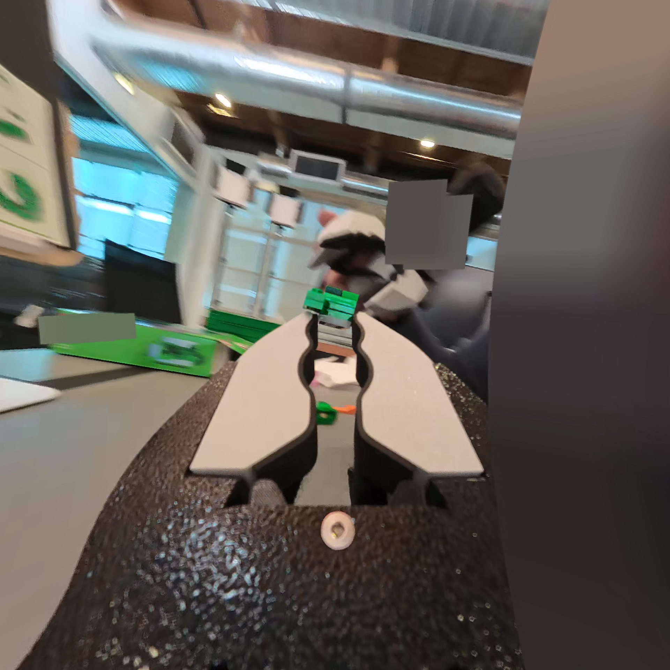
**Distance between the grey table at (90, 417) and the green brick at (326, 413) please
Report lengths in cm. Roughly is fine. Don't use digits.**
Twenty-eight centimetres.

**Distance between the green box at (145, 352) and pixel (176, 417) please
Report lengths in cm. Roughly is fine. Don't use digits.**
Fifty-four centimetres.

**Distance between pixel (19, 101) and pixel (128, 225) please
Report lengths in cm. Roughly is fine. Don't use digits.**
Five hundred forty centimetres.

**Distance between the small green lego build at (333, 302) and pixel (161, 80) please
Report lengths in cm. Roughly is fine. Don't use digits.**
Three hundred sixty-nine centimetres.

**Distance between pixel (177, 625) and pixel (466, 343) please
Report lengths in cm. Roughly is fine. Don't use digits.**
Thirty-eight centimetres.

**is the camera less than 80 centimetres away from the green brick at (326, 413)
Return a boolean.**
True

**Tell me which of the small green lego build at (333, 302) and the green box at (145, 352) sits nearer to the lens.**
The small green lego build.

